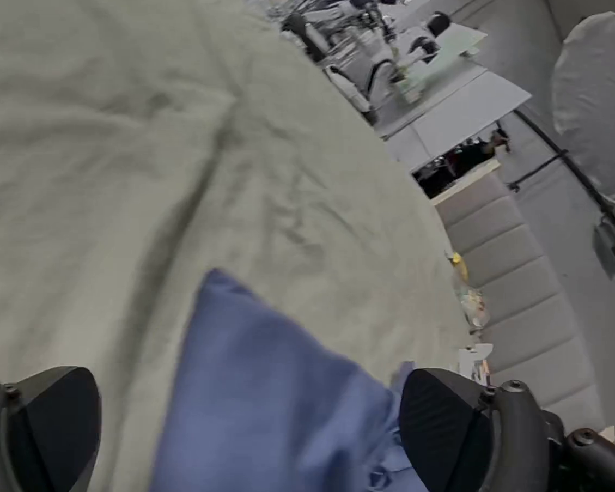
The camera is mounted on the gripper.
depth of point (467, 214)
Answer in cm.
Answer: 124.0 cm.
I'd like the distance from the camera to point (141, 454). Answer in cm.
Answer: It's roughly 9.7 cm from the lens.
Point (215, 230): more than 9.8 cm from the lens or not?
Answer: Yes
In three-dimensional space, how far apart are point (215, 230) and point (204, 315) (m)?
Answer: ~0.062 m
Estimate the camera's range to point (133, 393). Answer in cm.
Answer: Estimated at 10.8 cm.
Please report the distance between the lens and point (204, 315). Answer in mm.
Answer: I'd estimate 156 mm.
